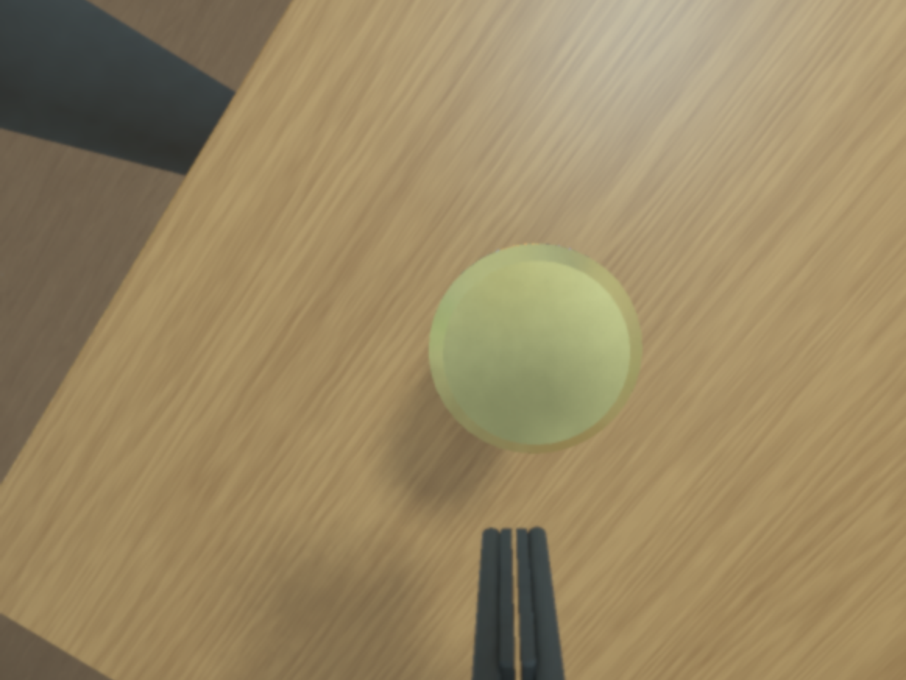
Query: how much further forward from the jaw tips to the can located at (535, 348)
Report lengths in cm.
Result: 2.8 centimetres
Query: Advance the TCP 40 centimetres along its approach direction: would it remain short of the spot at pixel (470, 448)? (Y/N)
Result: N
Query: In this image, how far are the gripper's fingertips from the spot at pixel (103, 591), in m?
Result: 0.306 metres
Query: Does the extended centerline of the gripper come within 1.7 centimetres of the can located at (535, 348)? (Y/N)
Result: N
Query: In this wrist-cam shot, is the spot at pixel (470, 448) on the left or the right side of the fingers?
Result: left
